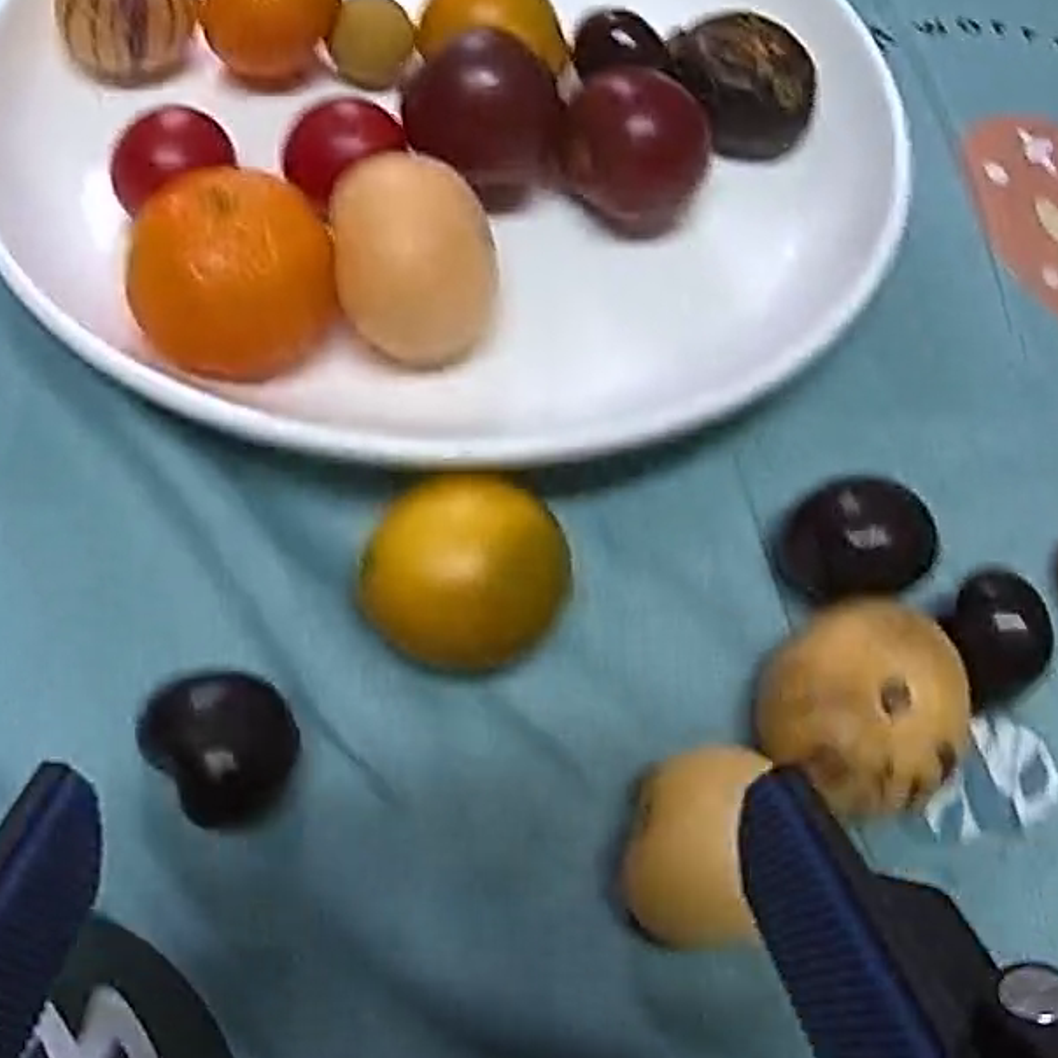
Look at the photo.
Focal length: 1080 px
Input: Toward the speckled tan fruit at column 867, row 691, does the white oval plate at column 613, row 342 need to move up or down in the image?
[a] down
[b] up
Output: a
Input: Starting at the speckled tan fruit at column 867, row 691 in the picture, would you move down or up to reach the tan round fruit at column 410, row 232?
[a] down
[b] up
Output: b
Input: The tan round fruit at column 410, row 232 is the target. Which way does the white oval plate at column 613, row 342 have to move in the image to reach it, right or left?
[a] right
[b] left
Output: b
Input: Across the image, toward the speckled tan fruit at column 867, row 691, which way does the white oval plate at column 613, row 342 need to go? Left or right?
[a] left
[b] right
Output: b
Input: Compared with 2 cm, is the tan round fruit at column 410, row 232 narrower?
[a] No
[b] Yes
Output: a
